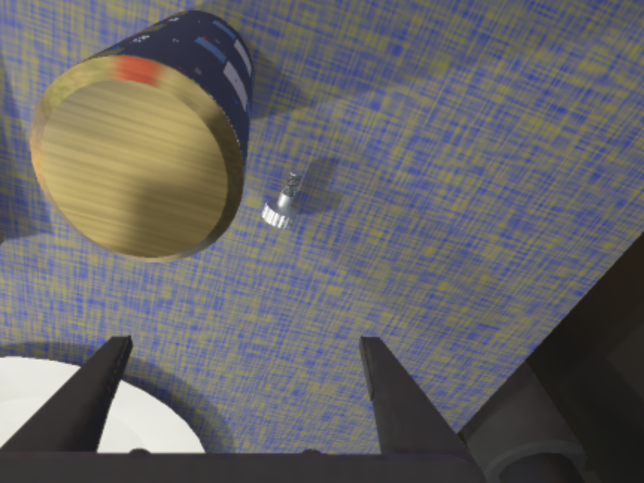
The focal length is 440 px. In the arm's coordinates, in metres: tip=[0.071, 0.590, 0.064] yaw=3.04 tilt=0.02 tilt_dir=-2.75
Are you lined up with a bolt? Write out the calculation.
Bolt: pixel (281, 207)
Spot straight below the gripper: (253, 184)
Gap right in the image ≈ 0.015 m
Gap up in the image ≈ -0.009 m
Image right, in the arm's axes = (cos(yaw), sin(yaw)) = (cos(3.04), sin(3.04)) = (-0.995, 0.101)
Image up, in the arm's axes = (-sin(yaw), cos(yaw)) = (-0.101, -0.995)
Move = gap right * image right + gap up * image up = 0.015 * (-0.995, 0.101) + (-0.009) * (-0.101, -0.995) = (-0.014, 0.010) m
New position = tip + move = (0.071, 0.590) + (-0.014, 0.010) = (0.057, 0.600) m
Length of the move = sqrt((-0.014)^2 + 0.010^2) = 0.017 m
Lined up (within 0.02 m)? 0.017 < 0.02, so yes
